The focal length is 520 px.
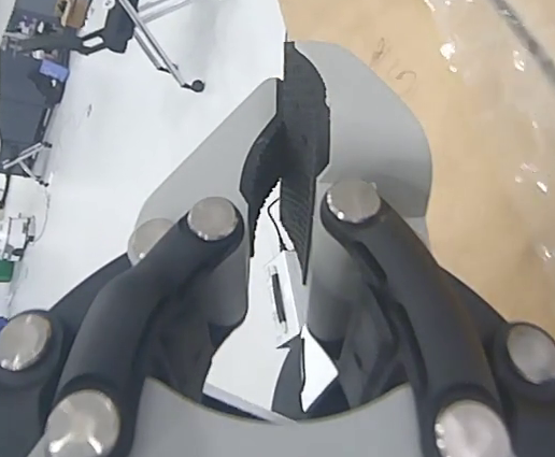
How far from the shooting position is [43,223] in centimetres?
504.0

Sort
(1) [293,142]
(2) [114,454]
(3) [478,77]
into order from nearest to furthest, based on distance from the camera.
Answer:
(2) [114,454]
(1) [293,142]
(3) [478,77]

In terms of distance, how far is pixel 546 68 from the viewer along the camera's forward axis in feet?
0.52

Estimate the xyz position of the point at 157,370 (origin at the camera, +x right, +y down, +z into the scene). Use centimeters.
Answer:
(-1.7, 1.9, 7.9)

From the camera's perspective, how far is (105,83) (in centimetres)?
394.5

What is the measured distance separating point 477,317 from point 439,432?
0.91 inches

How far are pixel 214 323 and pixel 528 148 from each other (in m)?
0.12

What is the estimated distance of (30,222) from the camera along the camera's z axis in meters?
5.25

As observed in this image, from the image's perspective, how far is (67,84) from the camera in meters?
5.07

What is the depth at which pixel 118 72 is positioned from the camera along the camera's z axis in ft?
12.25

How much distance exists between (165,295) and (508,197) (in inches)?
5.25

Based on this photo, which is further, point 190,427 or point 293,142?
point 293,142

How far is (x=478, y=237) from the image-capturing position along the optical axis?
185 millimetres

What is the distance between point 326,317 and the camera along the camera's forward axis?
0.10 m

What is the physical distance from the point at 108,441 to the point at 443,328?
43 mm

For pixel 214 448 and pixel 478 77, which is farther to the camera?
pixel 478 77

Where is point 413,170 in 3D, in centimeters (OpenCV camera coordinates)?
(2.5, -1.0, 9.8)

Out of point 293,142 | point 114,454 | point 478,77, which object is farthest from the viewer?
point 478,77

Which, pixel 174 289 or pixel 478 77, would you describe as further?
pixel 478 77

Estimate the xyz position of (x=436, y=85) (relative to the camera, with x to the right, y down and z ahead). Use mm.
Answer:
(63, -56, 201)

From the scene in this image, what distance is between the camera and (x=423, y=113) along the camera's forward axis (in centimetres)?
20.8

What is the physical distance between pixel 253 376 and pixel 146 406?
72.86 inches

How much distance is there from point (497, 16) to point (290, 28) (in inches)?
6.51
